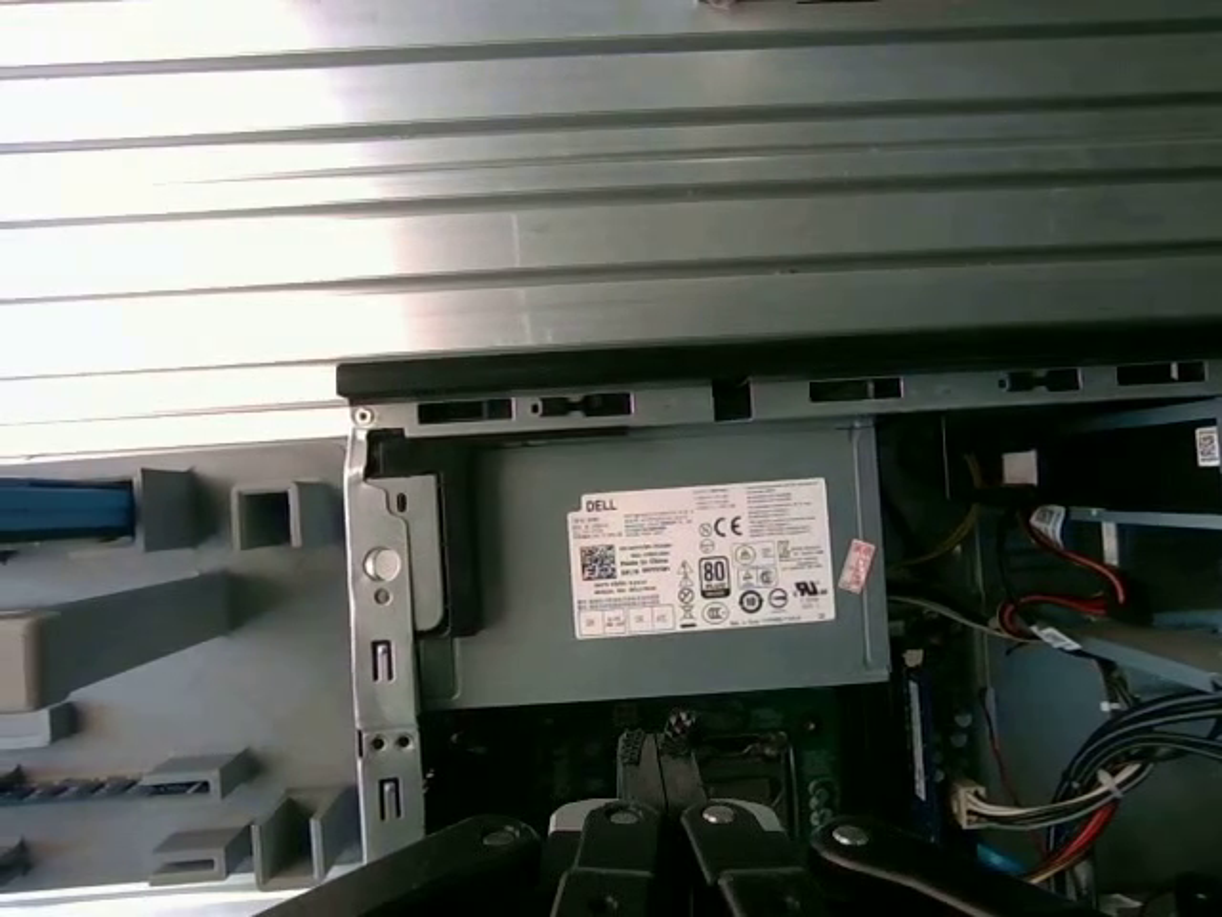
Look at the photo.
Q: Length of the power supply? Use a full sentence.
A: End to end, the power supply spans about 113 millimeters.
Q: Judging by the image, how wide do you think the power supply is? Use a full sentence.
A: To fit around the power supply, the fingers should spread 78 millimeters.
